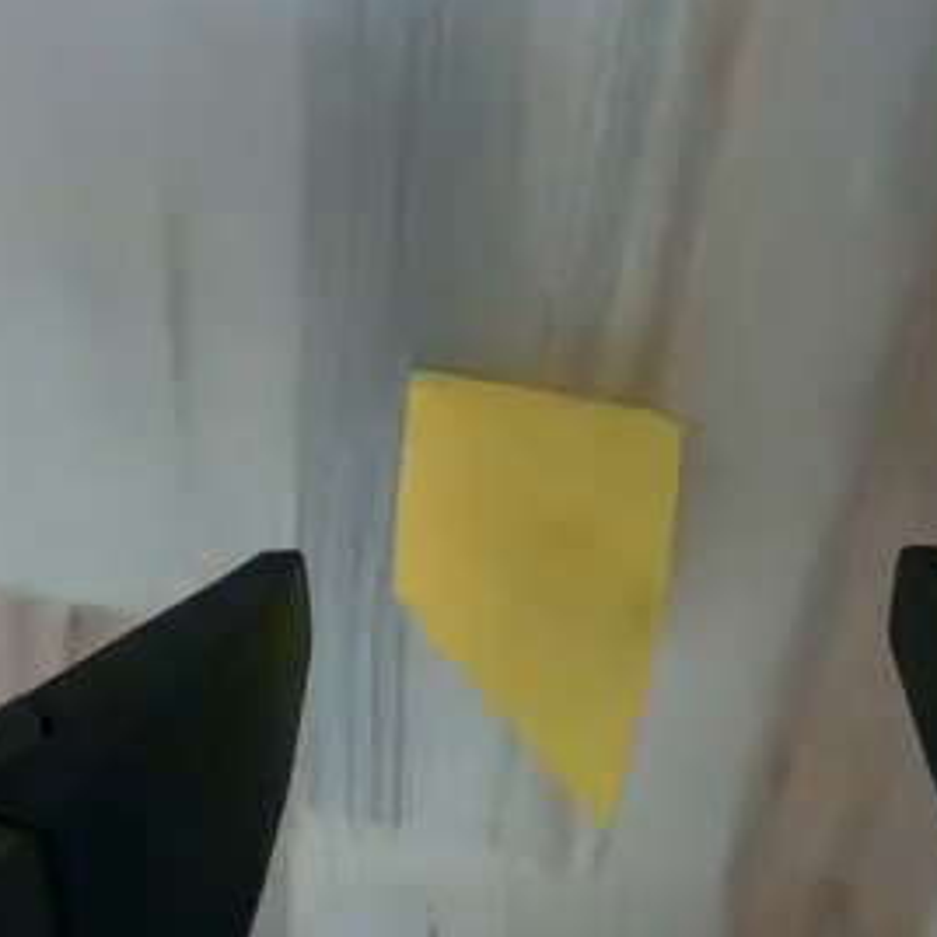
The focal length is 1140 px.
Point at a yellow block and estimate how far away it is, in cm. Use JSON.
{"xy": [547, 578], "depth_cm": 12.1}
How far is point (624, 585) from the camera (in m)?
0.119
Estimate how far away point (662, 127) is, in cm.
10.6
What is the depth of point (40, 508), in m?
0.141
